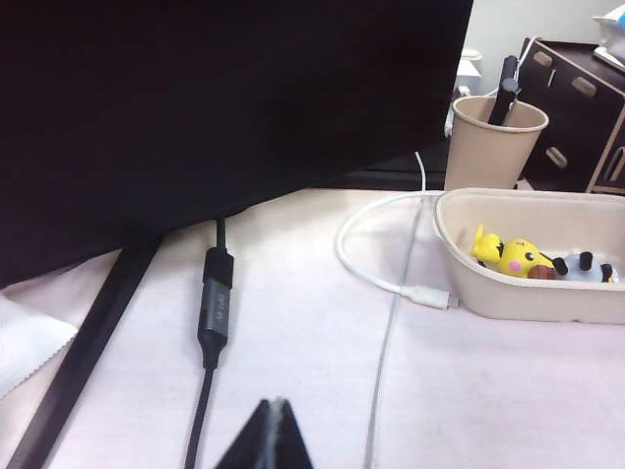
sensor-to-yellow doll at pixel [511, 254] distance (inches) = 13
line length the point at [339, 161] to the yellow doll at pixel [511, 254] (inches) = 6
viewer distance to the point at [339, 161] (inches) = 14
